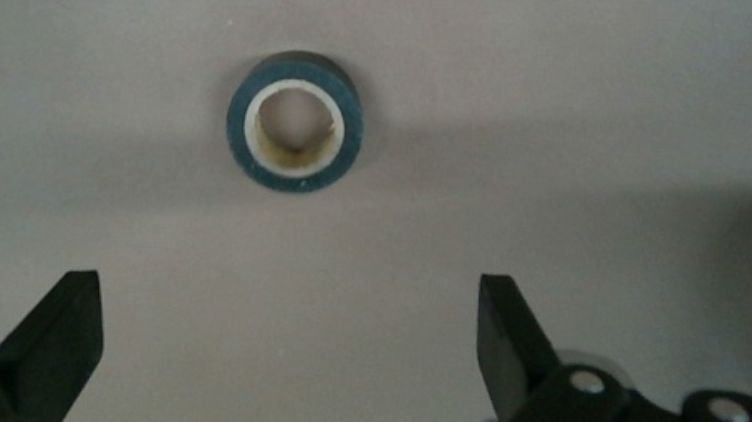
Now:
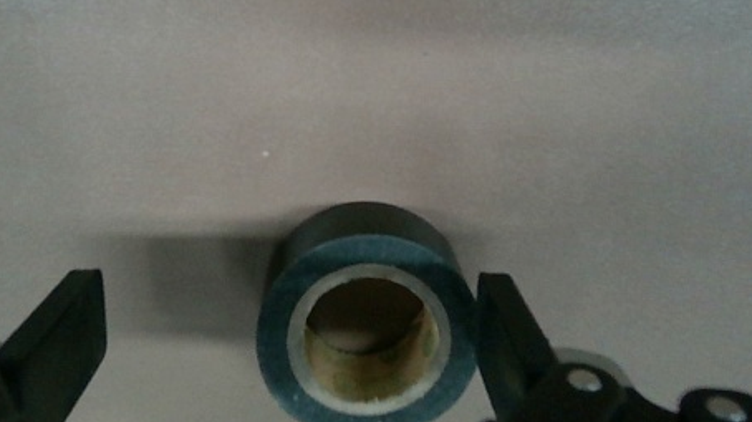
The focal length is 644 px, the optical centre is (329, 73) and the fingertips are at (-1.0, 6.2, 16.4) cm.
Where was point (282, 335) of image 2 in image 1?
[241, 126]
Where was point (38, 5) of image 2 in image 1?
out of view
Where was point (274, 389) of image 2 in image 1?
[238, 161]
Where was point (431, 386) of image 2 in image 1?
[334, 157]
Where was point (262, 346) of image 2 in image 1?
[230, 133]
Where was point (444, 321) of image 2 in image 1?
[340, 118]
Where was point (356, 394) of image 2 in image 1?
[289, 163]
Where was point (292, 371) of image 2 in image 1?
[249, 149]
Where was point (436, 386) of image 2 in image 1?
[337, 157]
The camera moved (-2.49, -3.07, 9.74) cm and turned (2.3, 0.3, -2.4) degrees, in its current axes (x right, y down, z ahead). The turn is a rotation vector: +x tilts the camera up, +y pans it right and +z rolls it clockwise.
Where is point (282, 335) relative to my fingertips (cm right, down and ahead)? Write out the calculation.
In image 1: (241, 126)
Lens distortion: small
Without the rotation = (241, 126) rotated by (-2.3, -0.3, 2.4) degrees = (235, 148)
Disparity in y = 148 - 335 = -187 px
Pixels from centre = 148 - 73 = 75 px
Depth = (focal length * move down - pixels from centre * move ahead) / disparity = (644 * (-3.07) - 75 * 9.74) / (-187) = (-1977.08 - 730.5) / (-187) = -2707.58 / (-187) = 14.5 cm
Right of the camera = (x - centre x) * depth / focal length = (282 - 329) * 14.5 / 644 = -1.1 cm
Down from the camera = (y - centre y) * depth / focal length = (335 - 73) * 14.5 / 644 = 5.9 cm
Offset = (right, down, depth) - fingertips = (-1.1, 5.9, 14.5) - (-1.0, 6.2, 16.4) = (-0.1, -0.3, -1.9) cm
Would the fingertips close on that exact spot? yes
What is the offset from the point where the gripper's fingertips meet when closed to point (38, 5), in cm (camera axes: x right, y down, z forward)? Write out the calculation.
In image 1: out of view, so can't triangulate
Depth by eye ~ 14.8 cm
Right of the camera = (x - centre x) * depth / focal length = (38 - 329) * 14.8 / 644 = -6.7 cm
Down from the camera = (y - centre y) * depth / focal length = (5 - 73) * 14.8 / 644 = -1.6 cm
Offset = (right, down, depth) - fingertips = (-6.7, -1.6, 14.8) - (-1.0, 6.2, 16.4) = (-5.7, -7.8, -1.6) cm
Would the fingertips close on that exact spot? no
